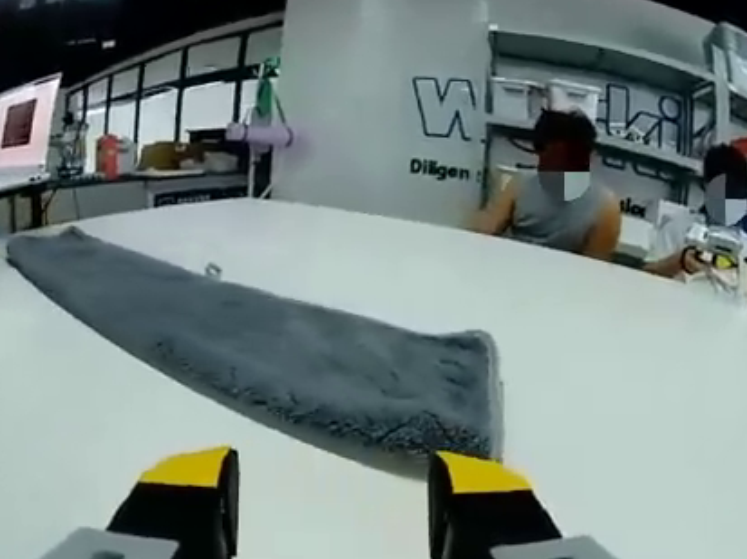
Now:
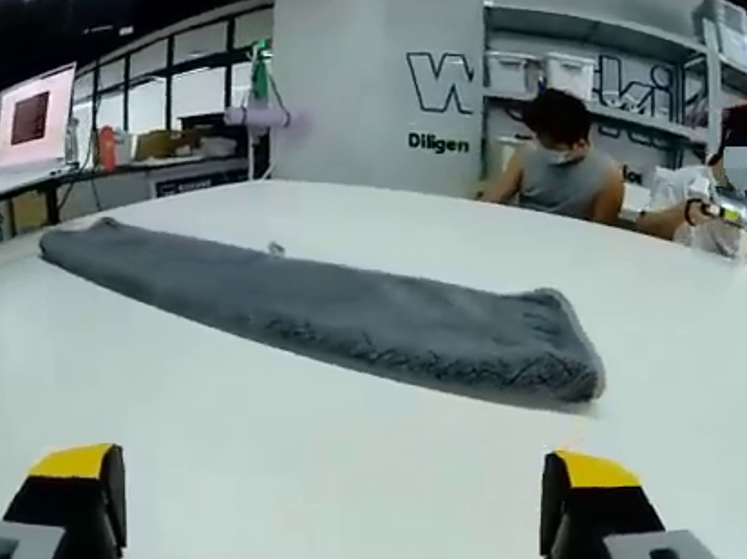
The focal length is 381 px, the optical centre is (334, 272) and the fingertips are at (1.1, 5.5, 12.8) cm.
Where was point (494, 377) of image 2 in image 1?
[357, 433]
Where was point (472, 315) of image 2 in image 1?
[374, 356]
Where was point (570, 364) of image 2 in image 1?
[453, 431]
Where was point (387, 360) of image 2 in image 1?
[248, 398]
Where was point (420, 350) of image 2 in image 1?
[280, 391]
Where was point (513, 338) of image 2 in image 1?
[410, 388]
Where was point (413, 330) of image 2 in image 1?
[293, 367]
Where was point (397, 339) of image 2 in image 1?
[266, 375]
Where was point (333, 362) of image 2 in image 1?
[203, 393]
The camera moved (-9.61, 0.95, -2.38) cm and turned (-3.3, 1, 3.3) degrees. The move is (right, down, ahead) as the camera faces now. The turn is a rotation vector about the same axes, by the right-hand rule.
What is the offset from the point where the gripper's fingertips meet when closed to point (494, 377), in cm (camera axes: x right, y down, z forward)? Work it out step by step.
In image 1: (357, 433)
Lens distortion: too large to triangulate
Estimated depth ~ 23.9 cm
Right of the camera ~ 11.0 cm
Down from the camera ~ 7.2 cm
From the fingertips = (right, down, depth) - fingertips = (11.0, 7.2, 23.9) - (1.1, 5.5, 12.8) = (9.9, 1.7, 11.1) cm
Between the fingers? no
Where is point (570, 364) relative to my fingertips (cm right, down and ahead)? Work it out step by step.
In image 1: (453, 431)
Lens distortion: too large to triangulate
Estimated depth ~ 22.2 cm
Right of the camera ~ 16.4 cm
Down from the camera ~ 6.4 cm
From the fingertips = (right, down, depth) - fingertips = (16.4, 6.4, 22.2) - (1.1, 5.5, 12.8) = (15.3, 0.9, 9.4) cm
Between the fingers? no
